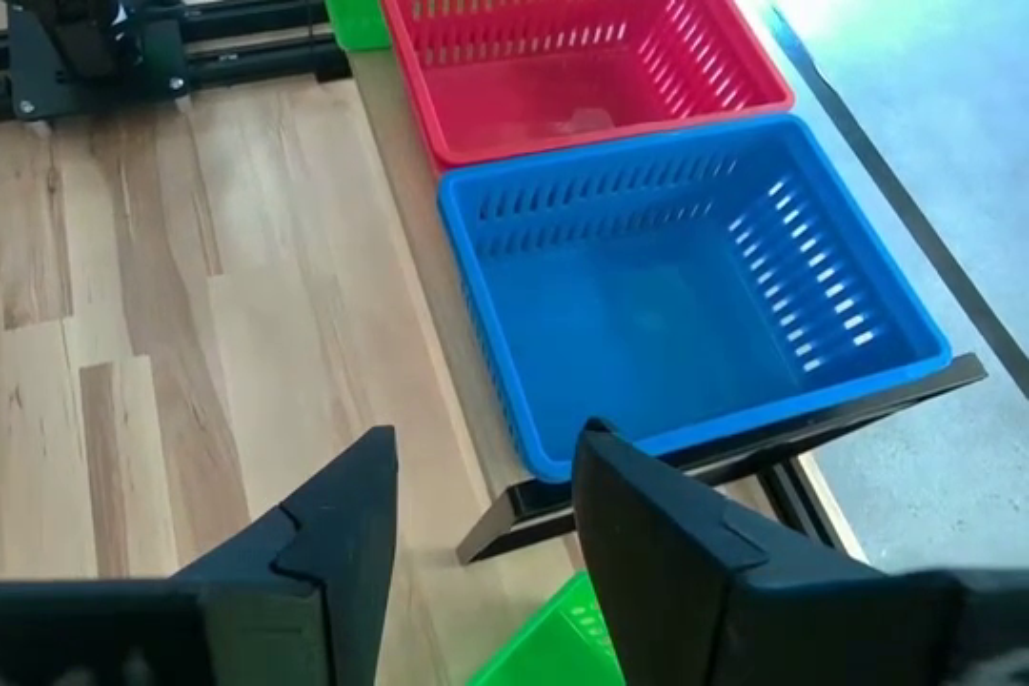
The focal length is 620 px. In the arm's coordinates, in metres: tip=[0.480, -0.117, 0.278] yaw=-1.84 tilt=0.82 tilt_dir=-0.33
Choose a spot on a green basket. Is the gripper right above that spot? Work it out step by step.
Green basket: at (561, 648)
Where the gripper would land: (419, 591)
Gap right in the picture ≈ 0.083 m
Gap up in the picture ≈ -0.030 m
Picture right, in the arm's axes = (cos(yaw), sin(yaw)) = (cos(-1.84), sin(-1.84)) = (-0.266, -0.964)
Picture up, in the arm's axes = (-sin(yaw), cos(yaw)) = (0.964, -0.266)
Move = gap right · picture right + gap up · picture up = 0.083 · (-0.266, -0.964) + (-0.030) · (0.964, -0.266) = (-0.051, -0.072) m
Goal = tip + move = (0.480, -0.117) + (-0.051, -0.072) = (0.429, -0.189) m
Length of the move = √((-0.051)² + (-0.072)²) = 0.088 m
Lined up (within 0.02 m)? 0.088 ≥ 0.02, so no
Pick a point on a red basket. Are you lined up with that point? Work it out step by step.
Red basket: at (536, 75)
Where the gripper would land: (419, 591)
Gap right in the picture ≈ 0.061 m
Gap up in the picture ≈ 0.286 m
Picture right, in the arm's axes = (cos(yaw), sin(yaw)) = (cos(-1.84), sin(-1.84)) = (-0.266, -0.964)
Picture up, in the arm's axes = (-sin(yaw), cos(yaw)) = (0.964, -0.266)
Move = gap right · picture right + gap up · picture up = 0.061 · (-0.266, -0.964) + 0.286 · (0.964, -0.266) = (0.259, -0.135) m
Goal = tip + move = (0.480, -0.117) + (0.259, -0.135) = (0.739, -0.252) m
Length of the move = √(0.259² + (-0.135)²) = 0.292 m
Lined up (within 0.02 m)? 0.292 ≥ 0.02, so no
